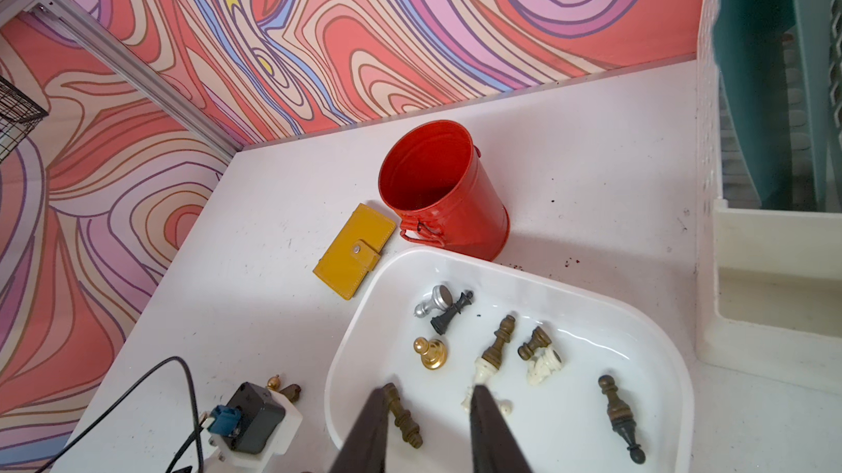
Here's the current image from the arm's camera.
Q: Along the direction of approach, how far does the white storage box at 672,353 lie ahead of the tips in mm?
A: 86 mm
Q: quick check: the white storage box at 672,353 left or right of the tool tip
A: right
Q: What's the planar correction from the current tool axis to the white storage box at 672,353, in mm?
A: right by 142 mm and down by 77 mm
